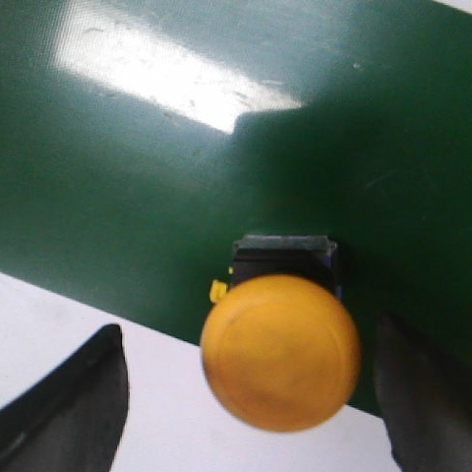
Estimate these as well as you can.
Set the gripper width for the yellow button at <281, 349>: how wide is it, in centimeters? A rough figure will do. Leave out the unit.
3

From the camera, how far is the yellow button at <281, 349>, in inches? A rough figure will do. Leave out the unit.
4

